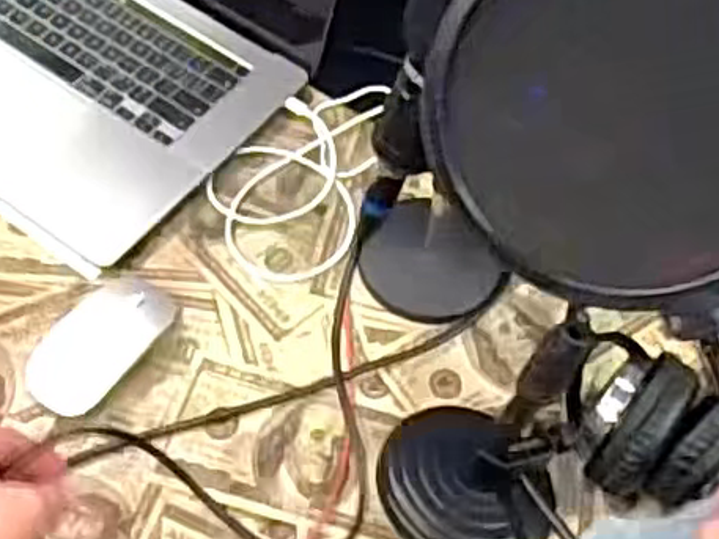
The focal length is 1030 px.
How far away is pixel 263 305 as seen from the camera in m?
0.74

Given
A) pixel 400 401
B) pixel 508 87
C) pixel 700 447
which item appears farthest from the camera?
pixel 508 87

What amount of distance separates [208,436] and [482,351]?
20.2cm

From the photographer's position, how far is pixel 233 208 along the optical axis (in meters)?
0.78

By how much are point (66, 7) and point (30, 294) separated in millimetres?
278

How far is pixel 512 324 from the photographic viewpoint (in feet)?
2.45

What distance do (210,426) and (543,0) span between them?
38.9 cm

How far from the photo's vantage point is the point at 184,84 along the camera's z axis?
82.7cm

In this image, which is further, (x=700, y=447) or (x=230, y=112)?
(x=230, y=112)

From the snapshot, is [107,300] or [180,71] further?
[180,71]

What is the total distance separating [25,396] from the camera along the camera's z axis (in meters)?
0.68

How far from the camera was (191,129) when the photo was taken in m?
0.80

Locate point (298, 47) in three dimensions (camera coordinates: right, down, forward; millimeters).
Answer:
(-52, -189, 872)

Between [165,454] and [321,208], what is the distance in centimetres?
23.0

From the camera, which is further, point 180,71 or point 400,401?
point 180,71

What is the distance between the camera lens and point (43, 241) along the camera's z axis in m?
0.74

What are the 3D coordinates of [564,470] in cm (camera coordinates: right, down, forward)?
(13.6, 13.4, 68.8)

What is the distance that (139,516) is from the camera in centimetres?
64.4

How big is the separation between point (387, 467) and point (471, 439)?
0.176 ft

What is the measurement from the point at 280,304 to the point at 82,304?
13.9 centimetres

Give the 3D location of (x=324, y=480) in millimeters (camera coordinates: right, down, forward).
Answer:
(-22, 137, 664)

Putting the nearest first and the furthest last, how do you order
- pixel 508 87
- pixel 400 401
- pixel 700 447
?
pixel 700 447 < pixel 400 401 < pixel 508 87

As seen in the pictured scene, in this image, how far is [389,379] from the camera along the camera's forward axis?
0.71 meters
